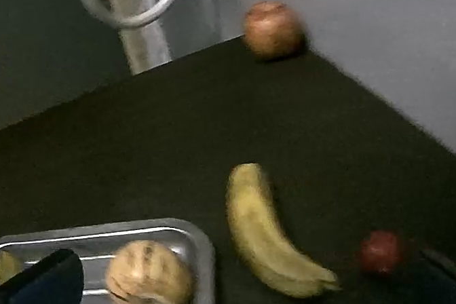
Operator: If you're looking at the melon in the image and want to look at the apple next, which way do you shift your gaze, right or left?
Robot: Right.
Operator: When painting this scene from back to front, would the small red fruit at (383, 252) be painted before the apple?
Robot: No.
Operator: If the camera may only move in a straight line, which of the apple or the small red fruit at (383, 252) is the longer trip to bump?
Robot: The apple.
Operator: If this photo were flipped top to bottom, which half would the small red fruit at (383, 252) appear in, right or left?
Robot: Right.
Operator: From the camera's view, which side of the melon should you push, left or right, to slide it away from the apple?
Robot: Right.
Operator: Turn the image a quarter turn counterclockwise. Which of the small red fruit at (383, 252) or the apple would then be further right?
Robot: The small red fruit.
